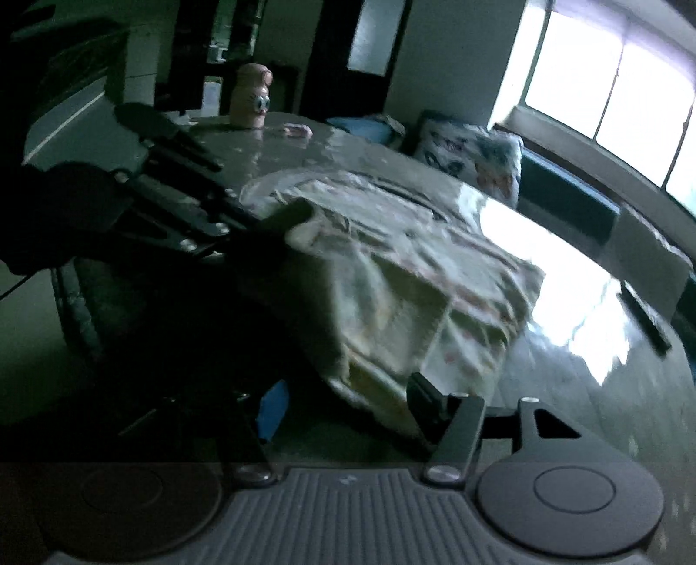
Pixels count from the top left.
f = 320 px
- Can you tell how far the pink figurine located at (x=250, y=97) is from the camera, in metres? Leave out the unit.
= 0.573
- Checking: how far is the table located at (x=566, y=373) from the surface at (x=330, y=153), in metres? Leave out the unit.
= 0.533
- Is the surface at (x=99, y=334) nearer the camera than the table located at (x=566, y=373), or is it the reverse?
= surface at (x=99, y=334)
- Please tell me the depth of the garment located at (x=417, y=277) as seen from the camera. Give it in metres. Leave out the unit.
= 0.262
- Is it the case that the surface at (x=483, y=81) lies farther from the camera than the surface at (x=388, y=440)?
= Yep
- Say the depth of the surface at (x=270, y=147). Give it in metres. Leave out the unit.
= 0.538
